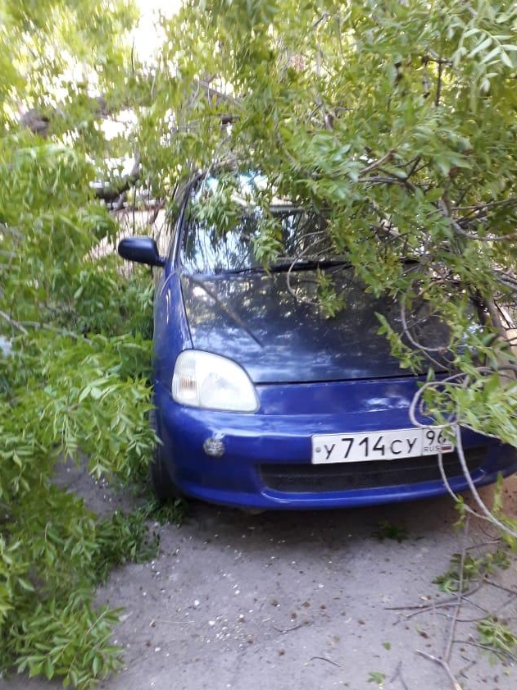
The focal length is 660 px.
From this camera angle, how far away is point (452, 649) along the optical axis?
241cm

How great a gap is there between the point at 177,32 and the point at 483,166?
6.49 ft

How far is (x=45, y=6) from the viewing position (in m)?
2.95

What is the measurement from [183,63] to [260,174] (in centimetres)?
81

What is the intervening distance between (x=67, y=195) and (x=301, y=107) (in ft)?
3.78

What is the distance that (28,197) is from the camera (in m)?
2.12

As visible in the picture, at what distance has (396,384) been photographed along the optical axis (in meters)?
3.00

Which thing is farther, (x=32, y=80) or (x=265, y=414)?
(x=32, y=80)

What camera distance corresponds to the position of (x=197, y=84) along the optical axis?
3532mm

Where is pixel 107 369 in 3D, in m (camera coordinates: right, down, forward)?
(-0.48, 0.08, 2.13)

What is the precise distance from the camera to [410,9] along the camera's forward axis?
7.24 ft

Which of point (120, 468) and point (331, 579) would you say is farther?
point (331, 579)

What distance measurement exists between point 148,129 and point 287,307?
1318 millimetres

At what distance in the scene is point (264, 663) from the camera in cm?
241

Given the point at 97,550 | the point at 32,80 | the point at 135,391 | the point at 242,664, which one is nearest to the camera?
the point at 135,391

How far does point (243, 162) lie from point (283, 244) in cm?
55

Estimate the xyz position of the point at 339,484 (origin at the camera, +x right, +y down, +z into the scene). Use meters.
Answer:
(0.36, 0.62, 2.94)

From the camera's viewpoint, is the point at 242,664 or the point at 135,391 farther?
the point at 242,664

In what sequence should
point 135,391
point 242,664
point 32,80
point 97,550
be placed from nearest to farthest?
point 135,391 → point 242,664 → point 97,550 → point 32,80

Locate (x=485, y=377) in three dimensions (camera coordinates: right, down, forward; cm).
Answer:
(75, 11, 216)

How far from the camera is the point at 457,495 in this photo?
125 inches

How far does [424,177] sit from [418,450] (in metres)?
1.14

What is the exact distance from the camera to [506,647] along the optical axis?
7.85 feet
